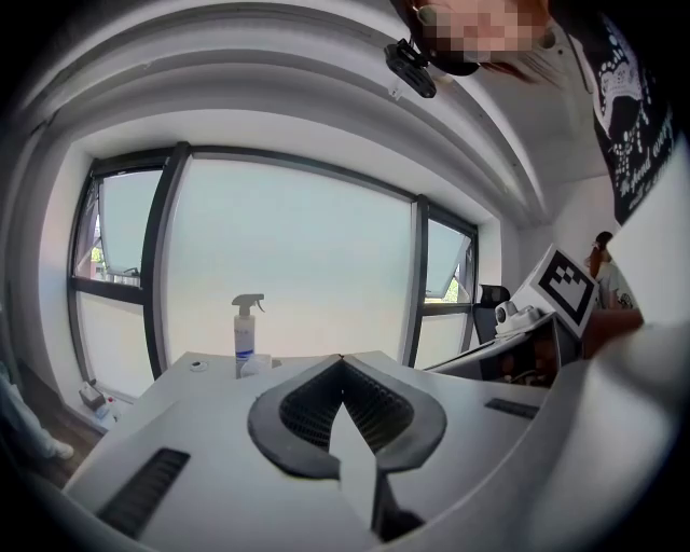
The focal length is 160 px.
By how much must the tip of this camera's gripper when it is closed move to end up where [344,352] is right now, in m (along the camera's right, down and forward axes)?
(-0.001, 0.441, 0.889)

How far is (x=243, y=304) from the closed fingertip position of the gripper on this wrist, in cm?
41.1

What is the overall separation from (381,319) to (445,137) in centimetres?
126.6

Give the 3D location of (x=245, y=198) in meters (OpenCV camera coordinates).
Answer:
(-0.547, -0.431, 0.777)

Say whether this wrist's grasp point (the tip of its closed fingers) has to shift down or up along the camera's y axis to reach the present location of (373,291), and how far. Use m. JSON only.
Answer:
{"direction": "down", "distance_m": 0.051}

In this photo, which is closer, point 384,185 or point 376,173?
point 376,173

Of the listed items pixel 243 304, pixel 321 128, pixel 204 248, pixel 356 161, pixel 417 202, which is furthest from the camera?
pixel 417 202

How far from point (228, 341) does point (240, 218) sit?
0.683 m

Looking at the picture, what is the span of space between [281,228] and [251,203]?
0.740 feet

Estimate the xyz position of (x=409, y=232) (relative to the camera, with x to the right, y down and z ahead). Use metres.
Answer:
(0.503, -0.335, 1.171)

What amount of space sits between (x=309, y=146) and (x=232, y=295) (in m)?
0.895

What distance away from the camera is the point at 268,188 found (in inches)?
32.32

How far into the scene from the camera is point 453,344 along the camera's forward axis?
1402 millimetres

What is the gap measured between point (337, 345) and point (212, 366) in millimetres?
719

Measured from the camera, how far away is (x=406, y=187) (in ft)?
3.331

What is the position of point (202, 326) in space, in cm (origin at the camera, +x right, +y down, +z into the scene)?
(-77.2, 27.5, 70.4)

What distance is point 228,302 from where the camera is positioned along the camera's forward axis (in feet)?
2.491

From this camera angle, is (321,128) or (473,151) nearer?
(321,128)

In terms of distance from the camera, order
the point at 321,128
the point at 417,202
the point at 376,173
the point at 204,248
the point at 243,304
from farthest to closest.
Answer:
the point at 417,202, the point at 376,173, the point at 204,248, the point at 321,128, the point at 243,304

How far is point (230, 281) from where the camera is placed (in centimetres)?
76.2

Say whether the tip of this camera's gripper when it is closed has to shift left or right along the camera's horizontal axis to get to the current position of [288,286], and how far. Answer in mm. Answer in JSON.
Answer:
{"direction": "left", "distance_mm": 313}

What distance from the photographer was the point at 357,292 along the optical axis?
1023 mm

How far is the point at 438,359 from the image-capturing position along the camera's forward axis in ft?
4.347

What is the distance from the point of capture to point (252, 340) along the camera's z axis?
41.3cm

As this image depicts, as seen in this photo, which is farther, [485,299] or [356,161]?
[485,299]

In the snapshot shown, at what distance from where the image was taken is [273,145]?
0.688m

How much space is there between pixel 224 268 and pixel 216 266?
0.050 m
